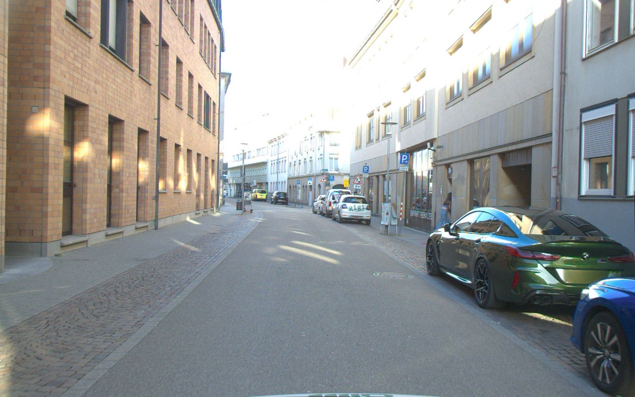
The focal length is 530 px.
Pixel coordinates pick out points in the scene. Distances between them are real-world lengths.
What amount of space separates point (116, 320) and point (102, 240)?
8969 mm

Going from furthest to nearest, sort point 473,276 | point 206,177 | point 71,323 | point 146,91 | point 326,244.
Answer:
point 206,177, point 146,91, point 326,244, point 473,276, point 71,323

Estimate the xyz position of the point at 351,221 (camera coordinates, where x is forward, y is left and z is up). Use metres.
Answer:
(27.85, -1.47, -1.32)

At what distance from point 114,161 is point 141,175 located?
9.94 feet

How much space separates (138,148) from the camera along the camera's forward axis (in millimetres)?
18046

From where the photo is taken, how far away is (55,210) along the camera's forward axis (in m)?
11.6

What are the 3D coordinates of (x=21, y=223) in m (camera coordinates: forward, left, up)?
(11.28, 6.36, -0.56)

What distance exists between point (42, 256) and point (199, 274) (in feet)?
12.6

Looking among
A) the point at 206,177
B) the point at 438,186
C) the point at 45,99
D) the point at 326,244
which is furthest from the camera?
the point at 206,177

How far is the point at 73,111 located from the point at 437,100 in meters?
15.0

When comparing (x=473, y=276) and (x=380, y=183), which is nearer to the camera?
(x=473, y=276)

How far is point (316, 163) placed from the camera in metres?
61.2

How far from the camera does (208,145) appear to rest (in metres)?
34.5

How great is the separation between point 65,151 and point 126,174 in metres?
4.62

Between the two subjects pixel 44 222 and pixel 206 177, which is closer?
pixel 44 222

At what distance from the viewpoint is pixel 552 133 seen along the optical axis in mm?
12258

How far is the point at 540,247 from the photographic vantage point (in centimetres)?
666

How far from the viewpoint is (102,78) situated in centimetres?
1443

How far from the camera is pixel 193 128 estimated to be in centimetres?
2831

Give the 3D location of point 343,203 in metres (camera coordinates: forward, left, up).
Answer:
(28.42, -1.13, -0.45)

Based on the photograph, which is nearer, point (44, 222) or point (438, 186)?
point (44, 222)

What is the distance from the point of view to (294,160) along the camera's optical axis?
74.8 m

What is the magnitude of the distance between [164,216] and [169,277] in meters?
13.3
